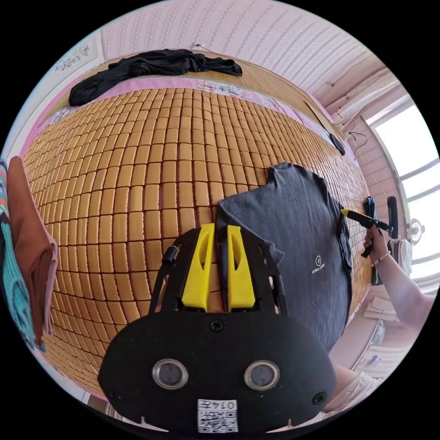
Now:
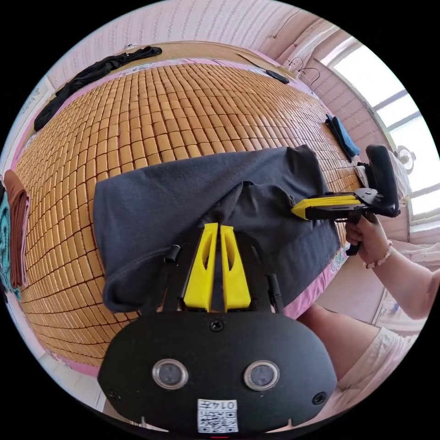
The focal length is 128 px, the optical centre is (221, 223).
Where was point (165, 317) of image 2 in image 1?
on the gripper
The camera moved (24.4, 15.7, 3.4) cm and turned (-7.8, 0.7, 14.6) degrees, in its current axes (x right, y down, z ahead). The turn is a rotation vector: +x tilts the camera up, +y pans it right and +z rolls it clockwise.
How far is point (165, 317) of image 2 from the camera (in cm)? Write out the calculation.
In image 1: it moves with the camera, so can't triangulate
Estimated depth: about 4.6 cm
